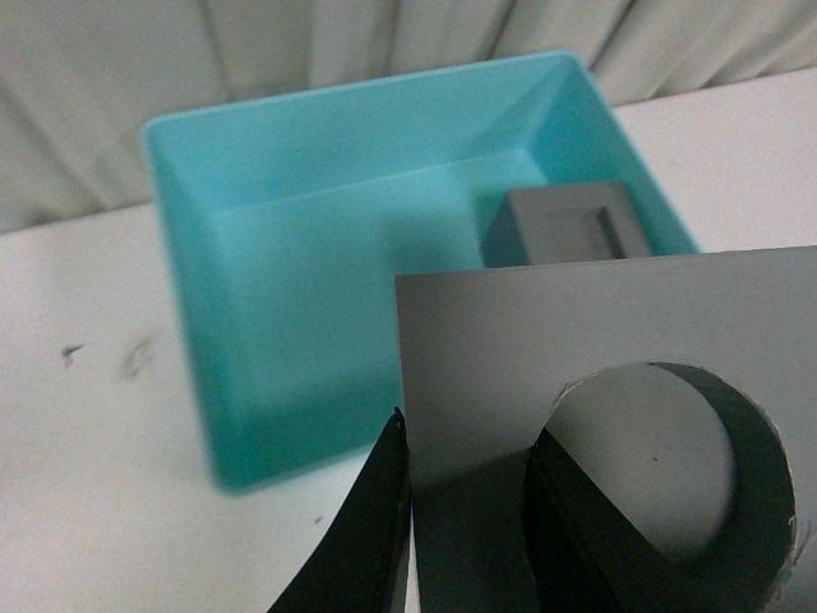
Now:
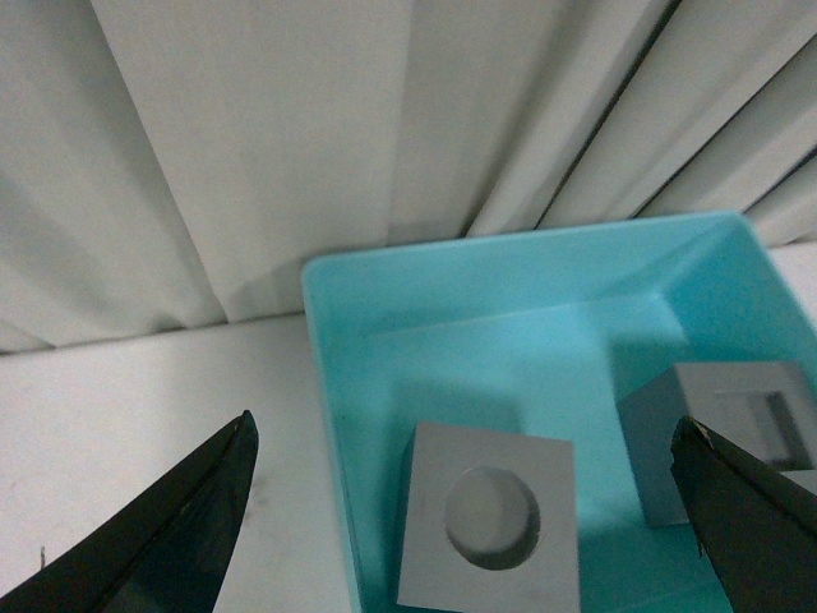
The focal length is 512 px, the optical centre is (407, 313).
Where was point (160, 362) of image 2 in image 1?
[42, 250]
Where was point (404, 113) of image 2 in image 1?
out of view
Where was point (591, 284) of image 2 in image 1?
[453, 140]
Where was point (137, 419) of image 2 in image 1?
[25, 302]
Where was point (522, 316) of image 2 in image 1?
[394, 179]
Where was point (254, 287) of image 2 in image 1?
[112, 161]
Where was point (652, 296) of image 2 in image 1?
[518, 153]
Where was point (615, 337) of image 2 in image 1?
[483, 191]
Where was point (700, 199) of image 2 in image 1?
[533, 39]
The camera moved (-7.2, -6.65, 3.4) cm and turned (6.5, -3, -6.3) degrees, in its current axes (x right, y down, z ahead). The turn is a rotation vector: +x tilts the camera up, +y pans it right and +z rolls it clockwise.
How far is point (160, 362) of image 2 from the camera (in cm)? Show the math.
Match in image 1: (42, 250)
Lens distortion: small
Corrected for the turn = (42, 250) rotated by (-6.5, 3, 6.3) degrees = (90, 273)
Parallax in y = 273 - 362 = -89 px
Pixels from centre = 273 - 313 = -40 px
Depth = (focal length * move down - pixels from centre * move ahead) / parallax = (512 * (-6.65) - (-40) * 3.4) / (-89) = (-3404.8 - (-136)) / (-89) = -3268.8 / (-89) = 36.7 cm
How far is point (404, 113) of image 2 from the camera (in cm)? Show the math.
Match in image 1: out of view, so can't triangulate
Depth by eye ~ 23.1 cm
